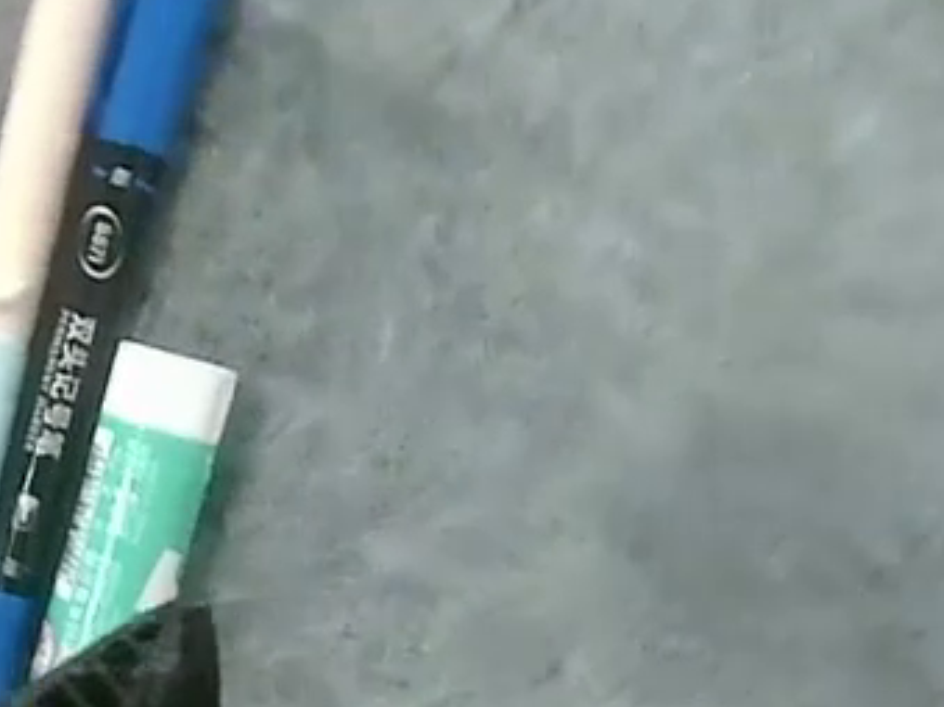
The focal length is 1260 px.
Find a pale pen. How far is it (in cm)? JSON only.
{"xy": [4, 324], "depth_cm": 19.4}
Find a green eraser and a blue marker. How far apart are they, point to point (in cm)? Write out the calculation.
Green eraser: pixel (129, 505), depth ≈ 19.2 cm
Blue marker: pixel (101, 296), depth ≈ 19.5 cm
Difference in the image plane ≈ 3.2 cm
Depth difference = 19.5 − 19.2 = 0.3 cm
Distance = √(difference in the image plane² + depth difference²) = √(3.2² + 0.3²) = 3.2 cm
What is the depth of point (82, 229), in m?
0.19
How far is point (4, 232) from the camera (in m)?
0.19
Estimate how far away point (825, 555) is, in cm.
20.3
